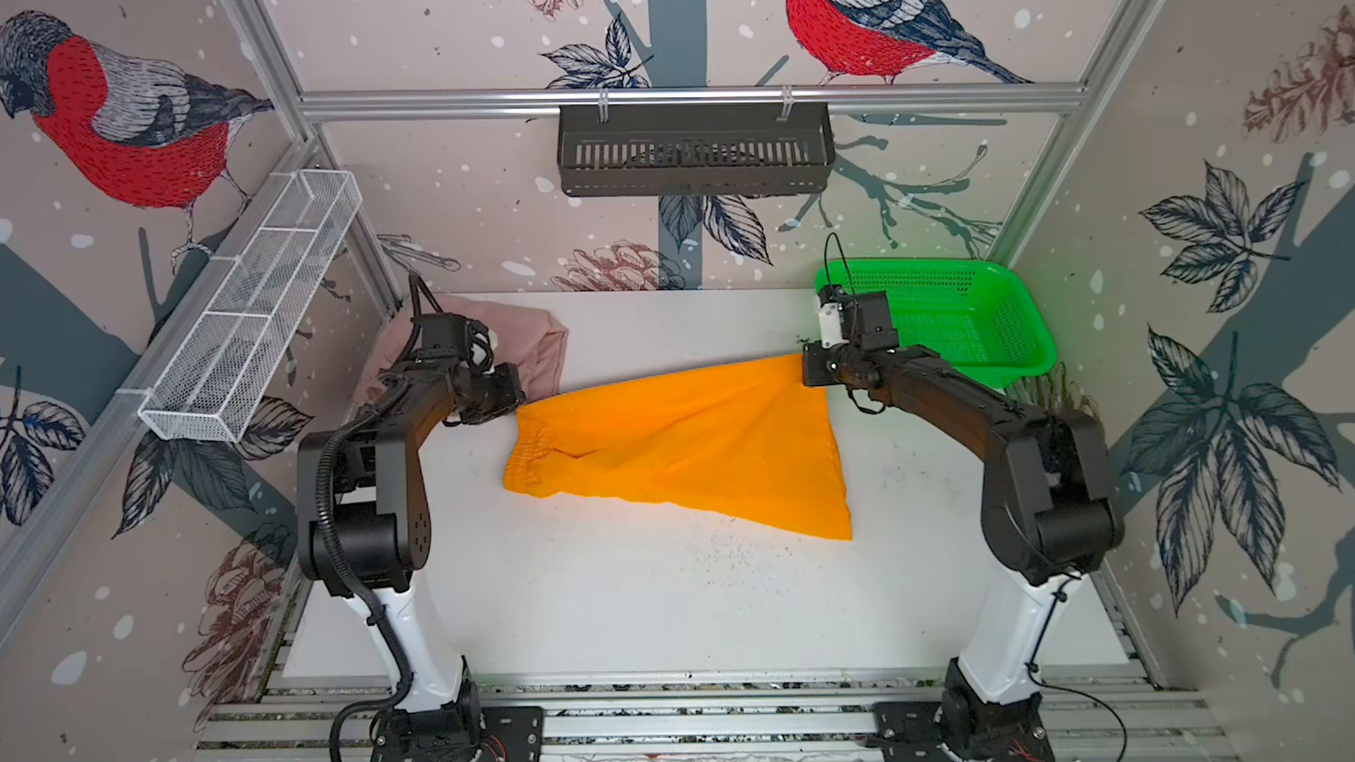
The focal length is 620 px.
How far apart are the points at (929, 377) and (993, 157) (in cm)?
58.2
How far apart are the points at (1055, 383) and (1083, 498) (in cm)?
60.9
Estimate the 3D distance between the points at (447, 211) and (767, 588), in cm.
82.9
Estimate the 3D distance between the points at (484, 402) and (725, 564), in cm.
41.3
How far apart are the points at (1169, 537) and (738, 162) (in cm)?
81.9
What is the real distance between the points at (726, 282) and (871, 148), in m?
0.364
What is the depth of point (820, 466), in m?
0.956
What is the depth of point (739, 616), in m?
0.846
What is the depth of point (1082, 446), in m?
0.528
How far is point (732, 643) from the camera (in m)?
0.826
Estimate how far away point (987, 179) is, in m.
1.075
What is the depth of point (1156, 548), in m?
0.836
